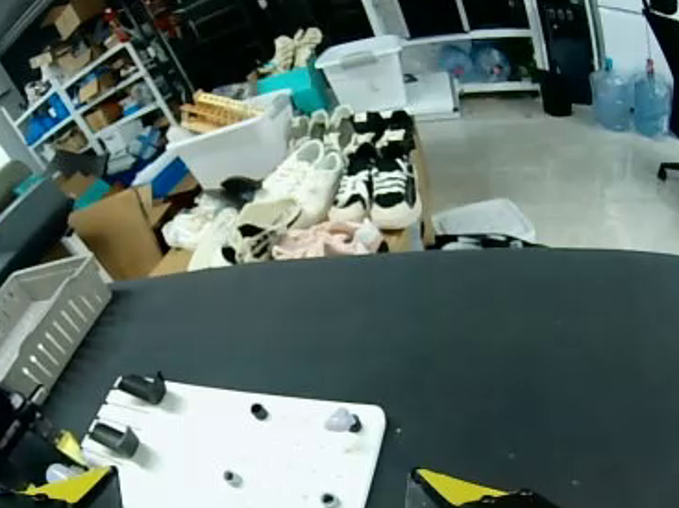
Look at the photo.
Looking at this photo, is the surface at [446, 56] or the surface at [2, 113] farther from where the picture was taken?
the surface at [2, 113]
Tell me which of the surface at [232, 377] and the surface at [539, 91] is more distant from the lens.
the surface at [539, 91]
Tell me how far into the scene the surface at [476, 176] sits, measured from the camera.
198 cm
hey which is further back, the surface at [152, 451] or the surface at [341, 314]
the surface at [341, 314]
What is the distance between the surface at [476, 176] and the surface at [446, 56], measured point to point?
133 cm
